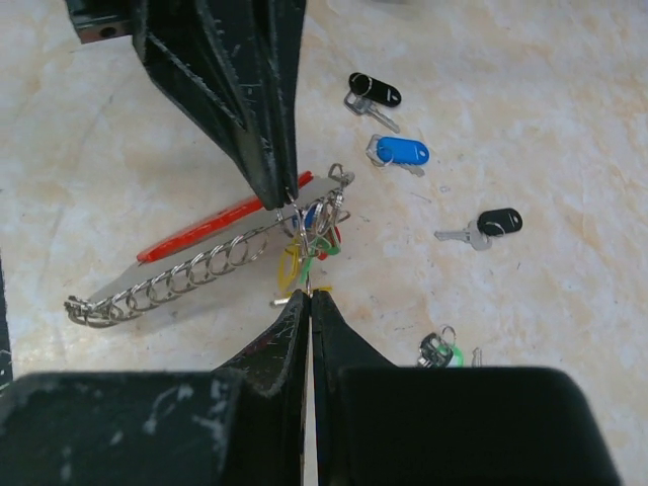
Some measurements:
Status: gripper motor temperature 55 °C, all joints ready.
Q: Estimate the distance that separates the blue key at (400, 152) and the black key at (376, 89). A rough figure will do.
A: about 58 mm
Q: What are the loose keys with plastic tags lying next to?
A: They are lying next to a metal rack with a row of wire loops.
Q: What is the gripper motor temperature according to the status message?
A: The gripper motor temperature is 55 °C.
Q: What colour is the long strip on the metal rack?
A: Red.
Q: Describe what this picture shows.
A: Dark gripper jaws reach over a metal rack with wire loops, with several tagged keys scattered on a pale marbled surface.
